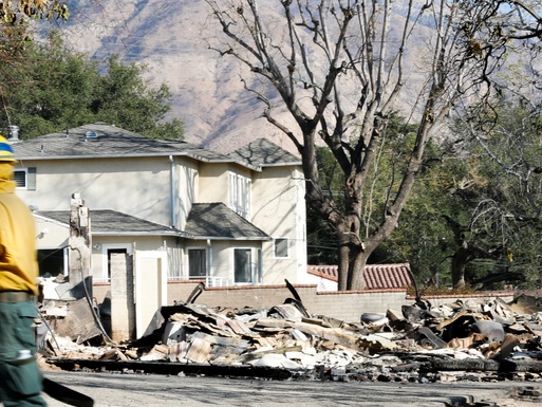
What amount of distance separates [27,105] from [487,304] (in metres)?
40.0

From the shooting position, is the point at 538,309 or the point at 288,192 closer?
the point at 538,309

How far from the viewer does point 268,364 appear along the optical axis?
17886 mm

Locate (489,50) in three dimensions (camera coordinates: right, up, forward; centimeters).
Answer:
(234, 164, 1198)

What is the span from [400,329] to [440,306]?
3.68 metres

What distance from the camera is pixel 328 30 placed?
37810 mm

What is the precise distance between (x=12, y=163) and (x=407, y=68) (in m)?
33.4

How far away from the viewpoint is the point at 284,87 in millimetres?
37072

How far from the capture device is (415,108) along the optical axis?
37095mm

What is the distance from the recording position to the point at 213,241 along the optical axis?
42676mm

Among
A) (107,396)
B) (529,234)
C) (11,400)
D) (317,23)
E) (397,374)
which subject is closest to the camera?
(11,400)

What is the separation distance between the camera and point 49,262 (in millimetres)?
39074

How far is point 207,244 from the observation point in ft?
139

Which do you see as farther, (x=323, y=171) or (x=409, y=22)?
(x=323, y=171)

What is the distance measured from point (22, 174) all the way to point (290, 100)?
11.2 metres

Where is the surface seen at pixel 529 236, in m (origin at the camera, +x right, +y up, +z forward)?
(11.26, -1.42, 49.05)

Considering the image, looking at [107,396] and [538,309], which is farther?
[538,309]

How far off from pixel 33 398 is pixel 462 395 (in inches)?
289

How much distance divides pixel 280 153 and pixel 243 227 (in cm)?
718

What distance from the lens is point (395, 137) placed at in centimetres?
6356

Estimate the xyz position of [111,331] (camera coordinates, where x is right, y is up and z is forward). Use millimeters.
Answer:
(-3252, -2603, 23066)

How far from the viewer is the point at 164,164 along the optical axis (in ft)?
136

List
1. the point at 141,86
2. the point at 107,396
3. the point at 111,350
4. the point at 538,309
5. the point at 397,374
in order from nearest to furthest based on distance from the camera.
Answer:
the point at 107,396
the point at 397,374
the point at 111,350
the point at 538,309
the point at 141,86
